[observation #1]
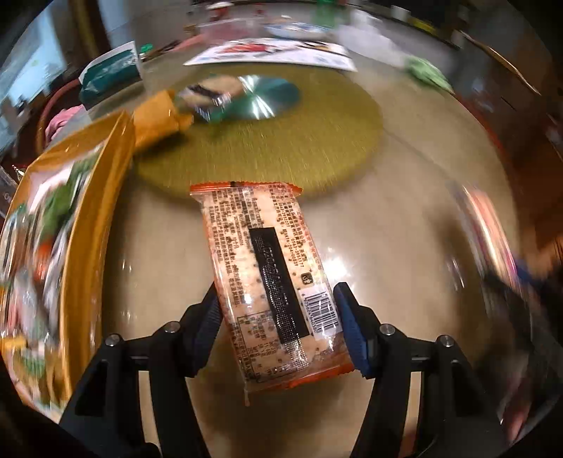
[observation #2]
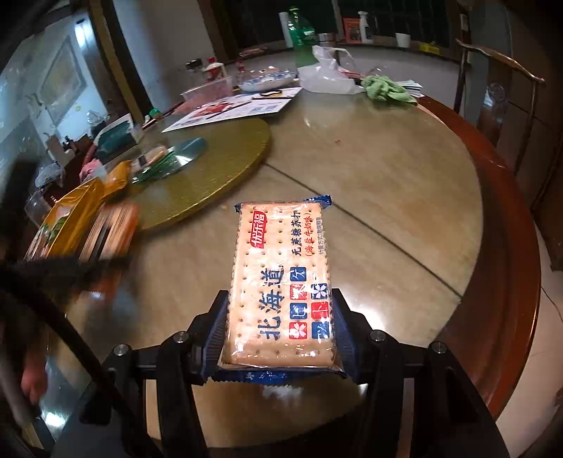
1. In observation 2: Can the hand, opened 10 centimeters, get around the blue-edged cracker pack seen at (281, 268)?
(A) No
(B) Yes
B
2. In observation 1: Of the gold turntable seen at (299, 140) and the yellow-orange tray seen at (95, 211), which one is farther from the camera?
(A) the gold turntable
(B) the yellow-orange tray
A
